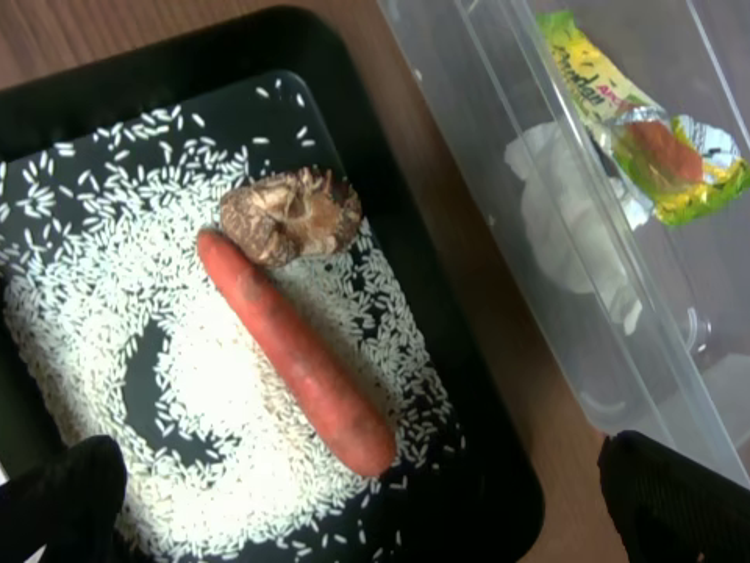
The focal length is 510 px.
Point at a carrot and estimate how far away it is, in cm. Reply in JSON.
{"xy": [349, 423], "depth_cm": 22.3}
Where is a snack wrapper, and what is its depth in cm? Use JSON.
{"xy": [678, 158], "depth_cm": 23.0}
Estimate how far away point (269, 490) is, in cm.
24.1
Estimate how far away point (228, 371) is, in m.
0.237
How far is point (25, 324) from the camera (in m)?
0.213
